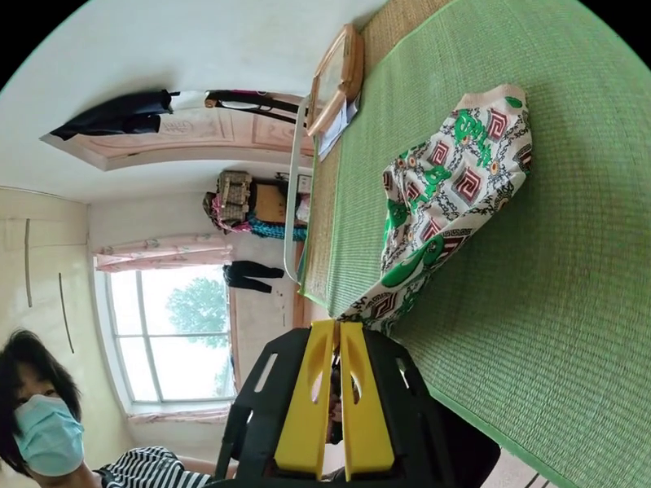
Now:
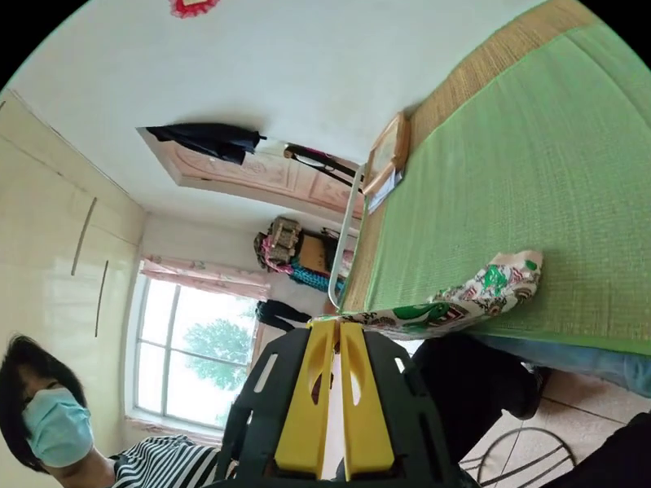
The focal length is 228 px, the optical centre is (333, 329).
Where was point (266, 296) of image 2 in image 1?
[230, 258]
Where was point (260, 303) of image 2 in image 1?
[225, 267]
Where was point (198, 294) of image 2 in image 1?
[160, 273]
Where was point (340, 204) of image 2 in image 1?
[289, 144]
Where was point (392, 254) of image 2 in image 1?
[355, 213]
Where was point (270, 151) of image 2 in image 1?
[190, 104]
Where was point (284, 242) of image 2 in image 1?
[235, 198]
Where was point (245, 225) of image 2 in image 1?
[190, 187]
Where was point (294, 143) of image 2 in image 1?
[216, 89]
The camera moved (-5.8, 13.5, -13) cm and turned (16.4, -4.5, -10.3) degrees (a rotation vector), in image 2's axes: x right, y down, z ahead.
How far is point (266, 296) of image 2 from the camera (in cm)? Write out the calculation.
Same point in image 1: (230, 258)
Lens distortion: too large to triangulate
Depth: about 301.8 cm
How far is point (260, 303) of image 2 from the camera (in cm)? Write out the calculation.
Same point in image 1: (225, 267)
Lens distortion: too large to triangulate
Depth: about 313.4 cm
